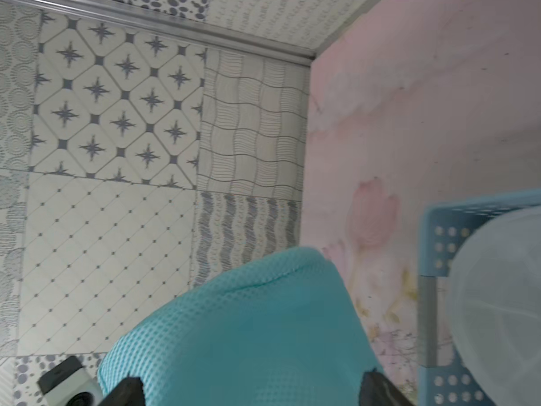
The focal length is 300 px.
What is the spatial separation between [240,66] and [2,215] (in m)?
0.595

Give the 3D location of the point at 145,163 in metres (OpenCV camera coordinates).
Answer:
(-0.284, -0.082, 0.658)

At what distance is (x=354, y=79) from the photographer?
58.4cm

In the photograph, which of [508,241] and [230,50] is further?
[230,50]

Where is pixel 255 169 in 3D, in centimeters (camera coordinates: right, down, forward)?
(-4.0, -7.7, 75.3)

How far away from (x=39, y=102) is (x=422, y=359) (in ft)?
2.497

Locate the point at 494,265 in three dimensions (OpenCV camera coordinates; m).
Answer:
(0.194, 0.052, 0.273)

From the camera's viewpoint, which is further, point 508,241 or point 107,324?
point 107,324

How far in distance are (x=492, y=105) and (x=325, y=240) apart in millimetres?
356

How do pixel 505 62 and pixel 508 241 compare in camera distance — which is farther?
pixel 505 62

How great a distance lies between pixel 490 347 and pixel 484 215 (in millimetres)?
114

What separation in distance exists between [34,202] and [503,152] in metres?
0.764

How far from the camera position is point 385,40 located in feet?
1.680

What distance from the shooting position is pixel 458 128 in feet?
1.238

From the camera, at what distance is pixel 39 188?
58.1 cm

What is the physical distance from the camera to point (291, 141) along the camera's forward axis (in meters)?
0.789

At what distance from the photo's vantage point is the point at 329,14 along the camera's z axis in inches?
25.06

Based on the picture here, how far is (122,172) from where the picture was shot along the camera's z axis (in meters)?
0.640

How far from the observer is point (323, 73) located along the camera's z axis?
2.276ft

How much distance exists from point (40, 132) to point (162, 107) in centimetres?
25.1

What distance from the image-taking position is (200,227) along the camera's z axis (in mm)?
700

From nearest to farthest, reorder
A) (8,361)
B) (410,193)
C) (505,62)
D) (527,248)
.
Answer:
(527,248) < (505,62) < (410,193) < (8,361)

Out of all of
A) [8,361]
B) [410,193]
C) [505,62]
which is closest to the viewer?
[505,62]
